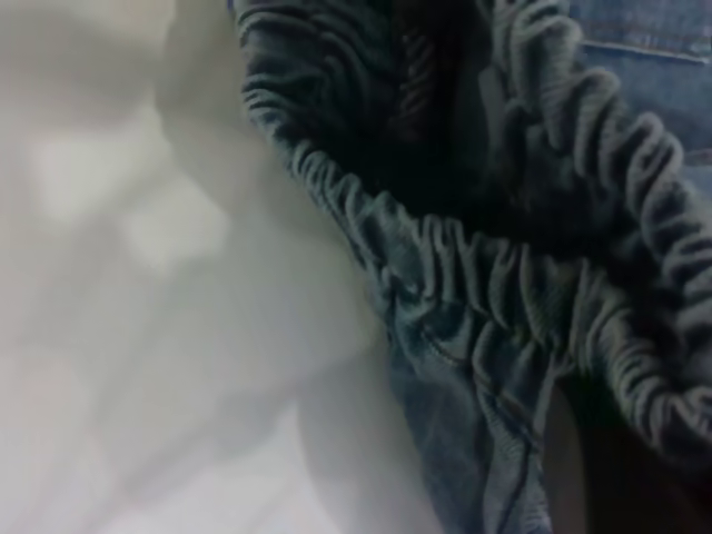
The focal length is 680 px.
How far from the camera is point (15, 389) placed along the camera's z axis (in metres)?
0.19

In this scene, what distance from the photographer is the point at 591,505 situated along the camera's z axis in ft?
0.27

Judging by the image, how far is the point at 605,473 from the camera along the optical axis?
8.9 cm

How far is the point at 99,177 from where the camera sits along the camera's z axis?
0.19 m

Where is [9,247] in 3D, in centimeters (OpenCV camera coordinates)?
(-9.3, -0.7, 18.1)

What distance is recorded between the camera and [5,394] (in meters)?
0.19

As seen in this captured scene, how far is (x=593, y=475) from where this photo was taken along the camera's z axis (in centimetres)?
8.9

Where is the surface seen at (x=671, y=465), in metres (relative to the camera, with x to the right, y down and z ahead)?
(0.042, 0.026, 0.094)

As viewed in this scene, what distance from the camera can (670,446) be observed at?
0.315 feet

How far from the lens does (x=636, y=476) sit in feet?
0.29

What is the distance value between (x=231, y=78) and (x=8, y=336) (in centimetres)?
9.7

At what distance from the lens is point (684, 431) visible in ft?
0.32

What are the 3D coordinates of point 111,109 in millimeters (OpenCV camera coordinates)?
(-70, -46, 192)
